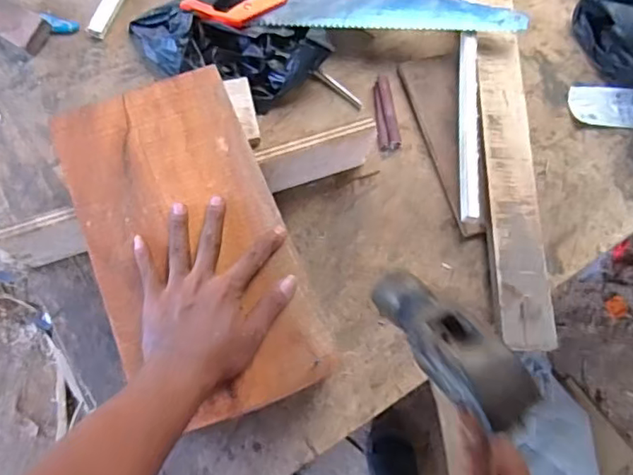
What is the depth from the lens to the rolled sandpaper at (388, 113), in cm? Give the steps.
Edge pixels: (382, 75), (390, 150)
Real span across the line of sight ≈ 9.9 cm
Span in pixels = √((390 - 382)² + (150 - 75)²) = 75 px
Focal length ≈ 570 px
Distance = focal length · real span / span in pixels = 570 · 9.9 / 75 = 75.2 cm
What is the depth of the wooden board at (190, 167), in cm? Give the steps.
Edge pixels: (123, 93), (250, 413)
Real span across the line of sight ≈ 34.5 cm
Span in pixels = √((250 - 123)² + (413 - 93)²) = 344 px
Distance = focal length · real span / span in pixels = 570 · 34.5 / 344 = 57.2 cm
